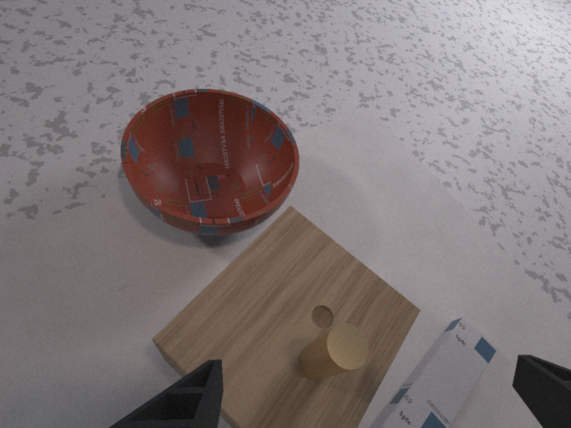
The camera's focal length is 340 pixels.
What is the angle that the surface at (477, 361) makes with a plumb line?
~90°
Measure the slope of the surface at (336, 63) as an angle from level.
~0°
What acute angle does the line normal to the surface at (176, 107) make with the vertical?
~83°
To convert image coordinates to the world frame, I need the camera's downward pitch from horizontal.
~57°
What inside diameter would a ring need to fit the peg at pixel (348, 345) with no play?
~0.6 in
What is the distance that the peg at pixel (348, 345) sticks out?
~1.7 in
